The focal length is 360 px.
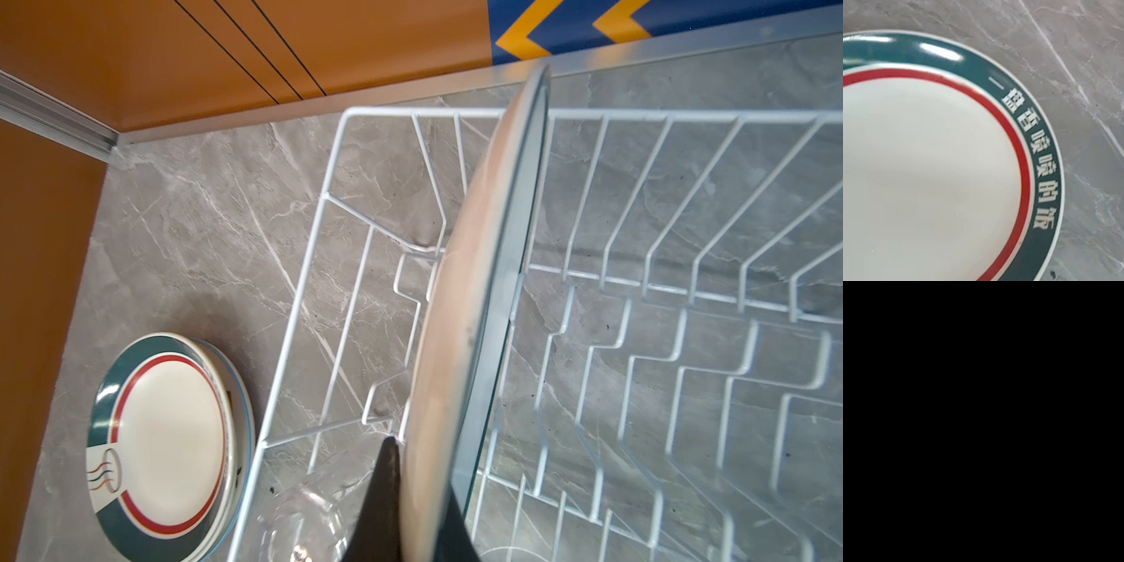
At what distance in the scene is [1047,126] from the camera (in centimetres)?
26.8

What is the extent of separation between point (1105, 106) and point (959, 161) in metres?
0.160

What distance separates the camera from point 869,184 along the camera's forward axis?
0.891 ft

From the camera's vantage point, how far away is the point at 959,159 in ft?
0.888

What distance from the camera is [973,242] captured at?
0.821 ft

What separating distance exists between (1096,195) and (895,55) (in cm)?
18.4

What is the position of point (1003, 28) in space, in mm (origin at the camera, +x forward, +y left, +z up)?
(366, -22, 104)

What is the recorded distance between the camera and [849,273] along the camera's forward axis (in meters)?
0.245

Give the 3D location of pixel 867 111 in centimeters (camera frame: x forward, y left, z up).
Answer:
(27.6, 7.2, 1.9)

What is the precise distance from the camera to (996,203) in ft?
0.851

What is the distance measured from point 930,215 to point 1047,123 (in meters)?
0.098

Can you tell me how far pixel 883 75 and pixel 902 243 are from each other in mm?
106

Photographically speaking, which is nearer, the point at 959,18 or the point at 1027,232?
the point at 1027,232

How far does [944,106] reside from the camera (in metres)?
0.280

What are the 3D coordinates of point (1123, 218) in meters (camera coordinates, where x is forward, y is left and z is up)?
(0.294, -0.119, -0.063)

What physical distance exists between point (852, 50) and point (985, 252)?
0.152 metres

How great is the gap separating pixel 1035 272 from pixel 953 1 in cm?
25.5

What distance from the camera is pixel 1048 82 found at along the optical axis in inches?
13.63

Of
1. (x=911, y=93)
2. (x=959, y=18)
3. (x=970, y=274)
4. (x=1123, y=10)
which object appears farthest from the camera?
(x=1123, y=10)

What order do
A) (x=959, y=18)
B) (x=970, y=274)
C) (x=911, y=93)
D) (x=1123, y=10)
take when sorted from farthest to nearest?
(x=1123, y=10)
(x=959, y=18)
(x=911, y=93)
(x=970, y=274)

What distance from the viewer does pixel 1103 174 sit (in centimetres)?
31.0

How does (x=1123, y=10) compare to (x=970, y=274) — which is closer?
(x=970, y=274)

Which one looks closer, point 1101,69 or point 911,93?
point 911,93
